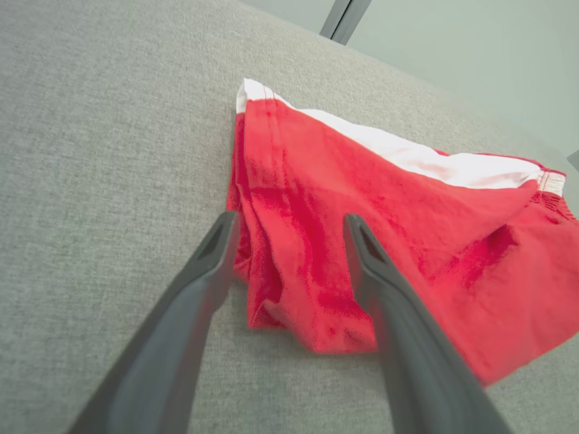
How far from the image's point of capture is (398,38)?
70.3 centimetres

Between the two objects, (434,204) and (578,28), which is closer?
(434,204)

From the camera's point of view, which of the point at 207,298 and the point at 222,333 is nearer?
the point at 207,298

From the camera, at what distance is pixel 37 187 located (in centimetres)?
12.0

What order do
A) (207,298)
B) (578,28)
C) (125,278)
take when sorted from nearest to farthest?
1. (207,298)
2. (125,278)
3. (578,28)

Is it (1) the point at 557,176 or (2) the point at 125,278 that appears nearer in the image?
(2) the point at 125,278

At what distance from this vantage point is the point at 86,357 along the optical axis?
104 millimetres

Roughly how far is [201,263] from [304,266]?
62 mm

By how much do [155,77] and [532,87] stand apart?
41.93 inches

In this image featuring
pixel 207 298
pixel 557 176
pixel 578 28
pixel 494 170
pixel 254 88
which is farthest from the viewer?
pixel 578 28

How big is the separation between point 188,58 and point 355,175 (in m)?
0.148

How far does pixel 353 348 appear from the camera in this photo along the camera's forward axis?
131 millimetres

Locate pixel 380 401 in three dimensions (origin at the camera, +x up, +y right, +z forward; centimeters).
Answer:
(-8.9, 4.4, 14.4)

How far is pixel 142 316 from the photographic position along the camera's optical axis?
117mm

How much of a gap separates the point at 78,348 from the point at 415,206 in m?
0.173

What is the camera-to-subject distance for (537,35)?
0.715m

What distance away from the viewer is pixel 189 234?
0.458ft

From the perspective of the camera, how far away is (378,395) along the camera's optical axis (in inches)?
5.71

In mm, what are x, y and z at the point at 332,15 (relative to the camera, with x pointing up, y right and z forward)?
(464, 99, 656)

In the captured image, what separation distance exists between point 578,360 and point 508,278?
13.4cm

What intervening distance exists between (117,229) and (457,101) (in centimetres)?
47.0

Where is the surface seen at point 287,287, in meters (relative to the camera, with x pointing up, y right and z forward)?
(-0.029, -0.001, 0.125)

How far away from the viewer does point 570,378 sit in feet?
0.701
